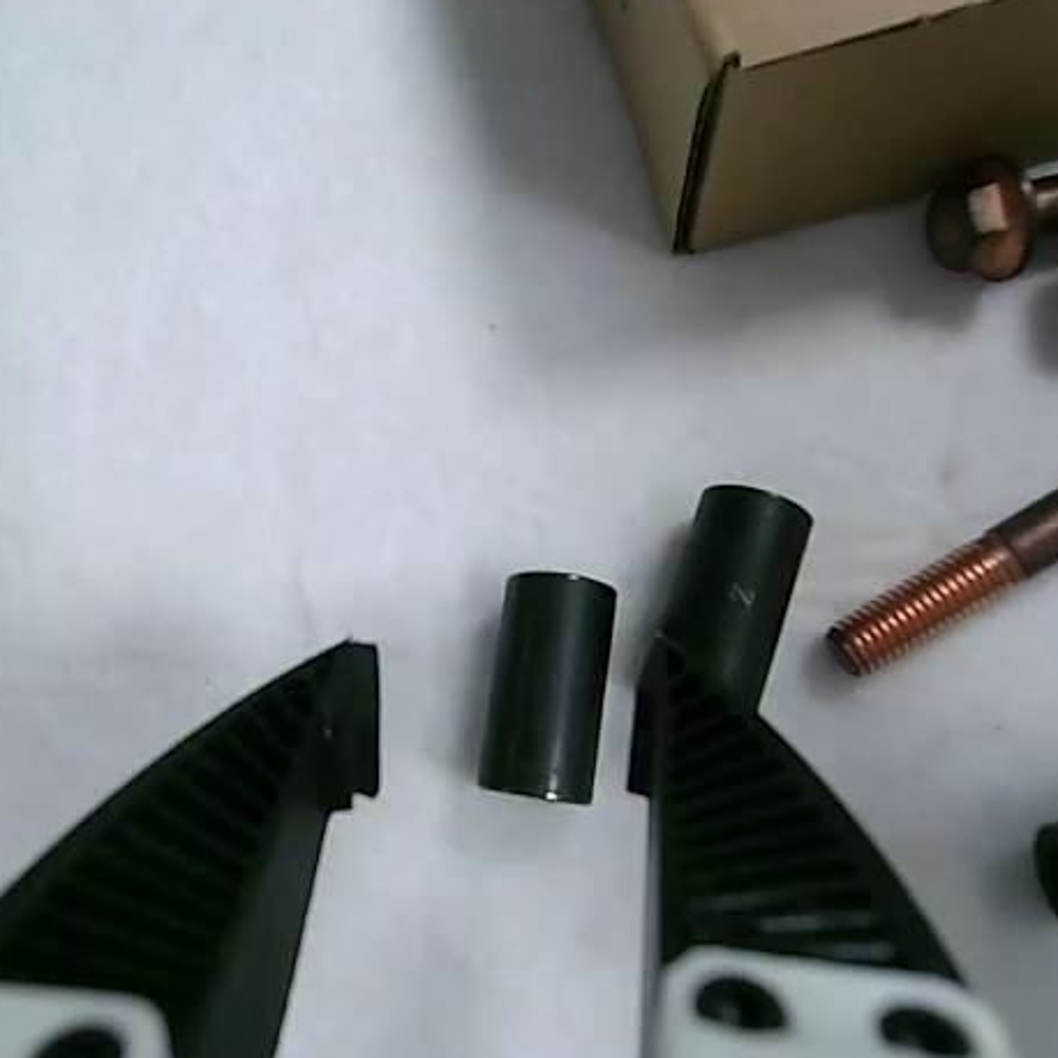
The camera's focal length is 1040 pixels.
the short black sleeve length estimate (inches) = 1.3
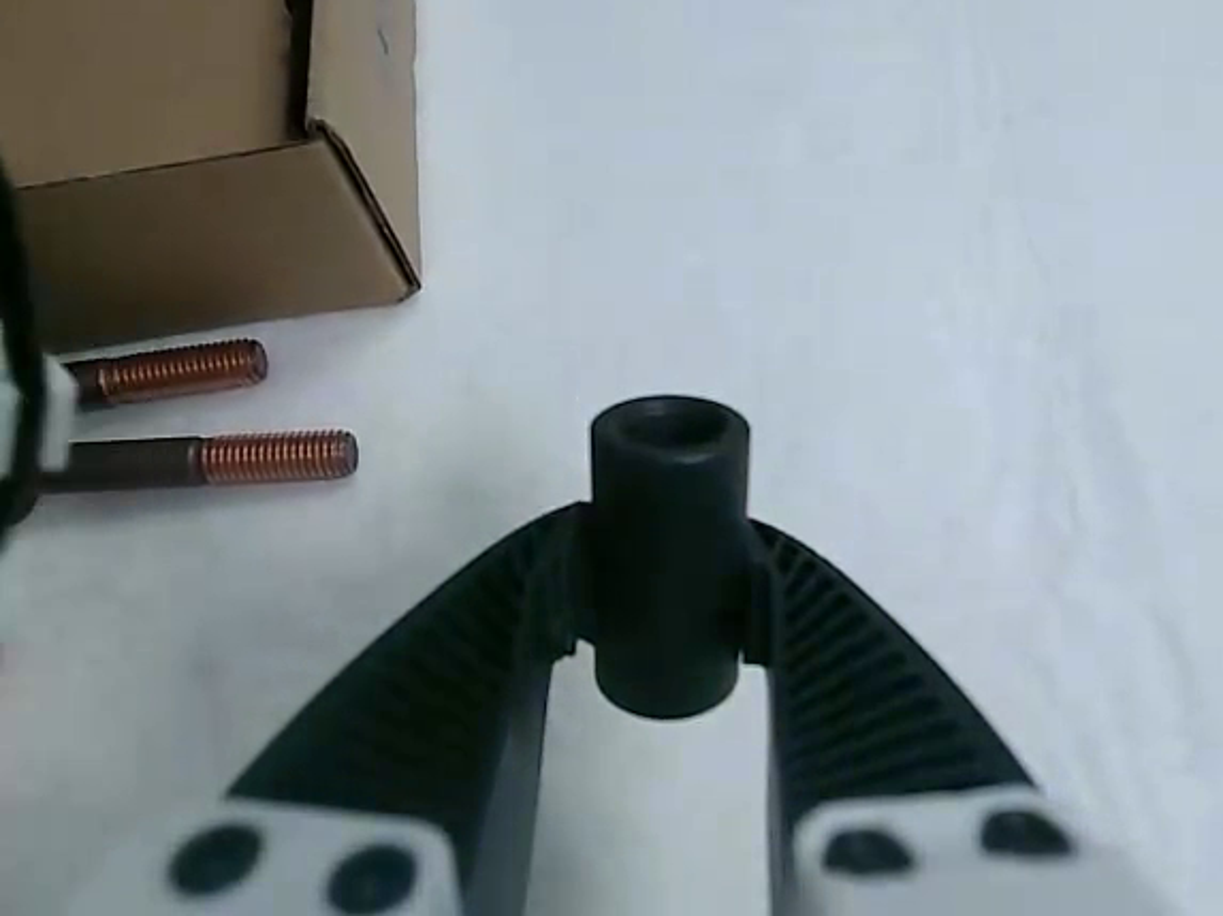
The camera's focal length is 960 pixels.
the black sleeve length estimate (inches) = 1.6
